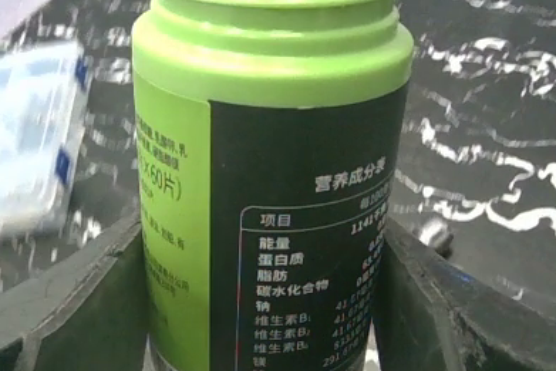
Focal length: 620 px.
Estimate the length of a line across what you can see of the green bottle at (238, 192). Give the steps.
Actual size ~ 4.4 cm
Opposite edges: (141, 192), (388, 192)
Apparent size = 388 - 141 = 247 px
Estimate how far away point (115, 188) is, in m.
0.522
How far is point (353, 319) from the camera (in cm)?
11.7
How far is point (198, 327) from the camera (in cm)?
11.3
